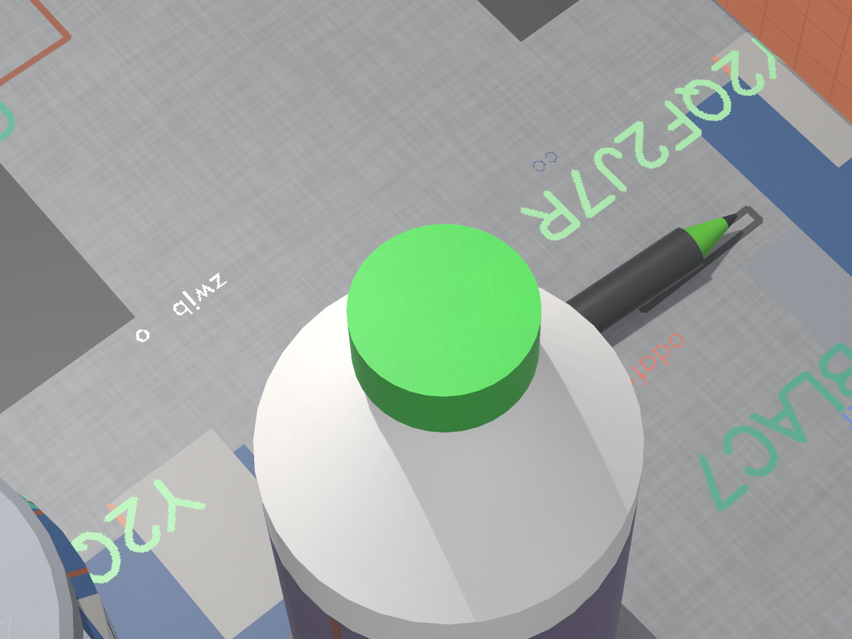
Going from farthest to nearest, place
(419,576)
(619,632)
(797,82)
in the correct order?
(797,82), (619,632), (419,576)

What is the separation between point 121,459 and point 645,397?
0.121 metres

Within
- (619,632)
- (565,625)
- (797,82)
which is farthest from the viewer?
(797,82)

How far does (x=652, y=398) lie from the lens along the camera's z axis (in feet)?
1.654

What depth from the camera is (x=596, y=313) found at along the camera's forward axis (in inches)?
19.81

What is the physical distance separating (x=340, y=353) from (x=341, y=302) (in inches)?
1.08

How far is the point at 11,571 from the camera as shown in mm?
367

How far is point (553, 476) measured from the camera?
357mm

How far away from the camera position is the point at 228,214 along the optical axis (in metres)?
0.529

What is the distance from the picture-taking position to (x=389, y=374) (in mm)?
332

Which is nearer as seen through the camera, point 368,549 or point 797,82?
point 368,549

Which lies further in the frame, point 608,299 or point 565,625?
point 608,299

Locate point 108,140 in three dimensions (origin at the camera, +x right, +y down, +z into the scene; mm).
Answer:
(-78, -44, 540)

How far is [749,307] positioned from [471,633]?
0.170 metres

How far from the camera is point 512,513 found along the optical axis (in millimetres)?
356

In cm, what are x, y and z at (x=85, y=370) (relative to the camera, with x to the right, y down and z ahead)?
(-7.9, 1.2, 51.1)

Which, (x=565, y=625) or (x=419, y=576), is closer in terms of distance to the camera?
(x=419, y=576)

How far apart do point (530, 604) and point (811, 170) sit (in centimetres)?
20.1

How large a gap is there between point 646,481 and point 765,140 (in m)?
0.096

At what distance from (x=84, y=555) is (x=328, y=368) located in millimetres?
147

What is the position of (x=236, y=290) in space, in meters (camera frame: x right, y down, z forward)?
(-0.045, -0.007, 0.520)

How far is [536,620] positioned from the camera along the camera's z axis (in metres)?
0.373

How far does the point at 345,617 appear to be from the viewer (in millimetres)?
376
